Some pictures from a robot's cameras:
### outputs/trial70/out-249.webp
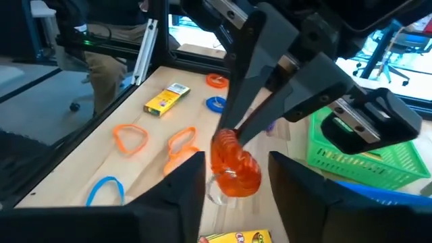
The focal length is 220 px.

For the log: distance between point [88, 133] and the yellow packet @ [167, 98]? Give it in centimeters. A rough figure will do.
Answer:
14 centimeters.
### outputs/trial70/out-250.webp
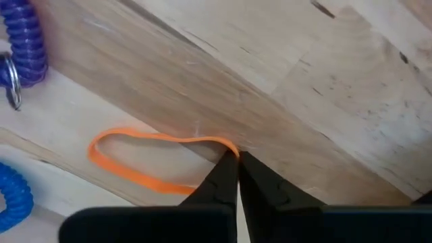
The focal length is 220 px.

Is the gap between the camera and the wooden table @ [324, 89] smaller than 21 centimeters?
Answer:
Yep.
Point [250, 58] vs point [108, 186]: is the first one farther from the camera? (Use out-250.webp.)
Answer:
Nope.
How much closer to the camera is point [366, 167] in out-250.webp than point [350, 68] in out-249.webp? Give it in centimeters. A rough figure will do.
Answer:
254 centimeters.
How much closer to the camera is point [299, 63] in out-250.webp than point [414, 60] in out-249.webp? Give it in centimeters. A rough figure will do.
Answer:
264 centimeters.
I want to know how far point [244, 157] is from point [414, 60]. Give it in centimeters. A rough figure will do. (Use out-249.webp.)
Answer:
367 centimeters.
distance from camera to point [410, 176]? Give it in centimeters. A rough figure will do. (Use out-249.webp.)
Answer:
29 centimeters.
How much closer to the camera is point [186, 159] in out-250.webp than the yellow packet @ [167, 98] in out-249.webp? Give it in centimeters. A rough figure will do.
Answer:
31 centimeters.
